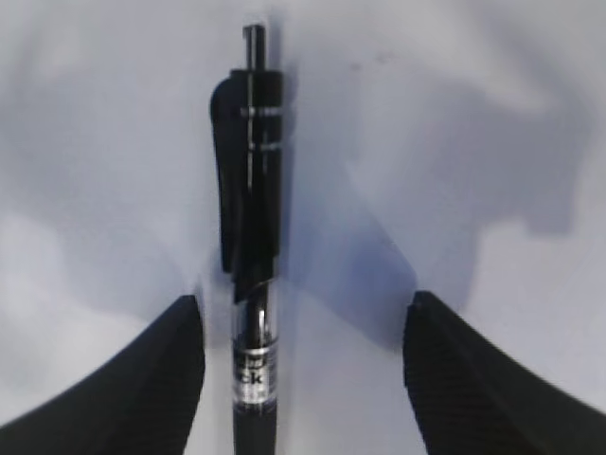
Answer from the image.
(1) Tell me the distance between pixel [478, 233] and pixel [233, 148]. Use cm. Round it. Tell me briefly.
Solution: It comes to 6 centimeters.
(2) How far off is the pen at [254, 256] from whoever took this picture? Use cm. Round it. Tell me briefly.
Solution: The camera is 11 centimeters from the pen at [254, 256].
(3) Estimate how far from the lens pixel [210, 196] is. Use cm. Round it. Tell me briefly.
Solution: Pixel [210, 196] sits about 11 centimeters away.
